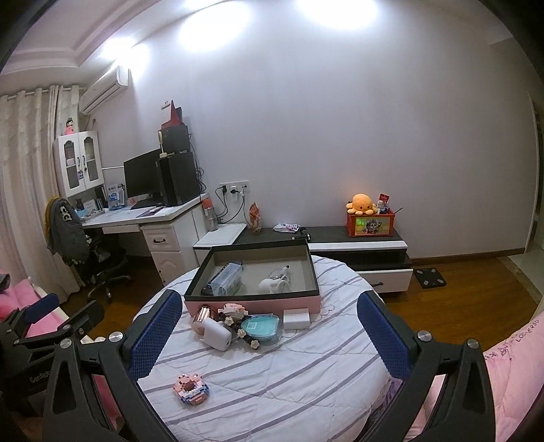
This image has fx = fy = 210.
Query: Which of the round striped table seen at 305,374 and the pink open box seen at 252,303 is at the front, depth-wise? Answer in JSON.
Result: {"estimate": "round striped table"}
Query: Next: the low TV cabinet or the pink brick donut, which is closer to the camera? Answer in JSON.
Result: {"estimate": "pink brick donut"}
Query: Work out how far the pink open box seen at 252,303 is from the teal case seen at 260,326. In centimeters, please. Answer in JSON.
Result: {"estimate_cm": 5.7}
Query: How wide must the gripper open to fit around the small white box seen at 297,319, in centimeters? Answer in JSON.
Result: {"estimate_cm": 5.1}
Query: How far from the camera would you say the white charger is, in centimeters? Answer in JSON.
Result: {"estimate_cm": 32.9}
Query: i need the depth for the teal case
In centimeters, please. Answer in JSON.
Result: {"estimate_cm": 35.1}
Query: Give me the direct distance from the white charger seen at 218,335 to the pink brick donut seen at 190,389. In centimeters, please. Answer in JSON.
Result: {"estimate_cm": 11.3}
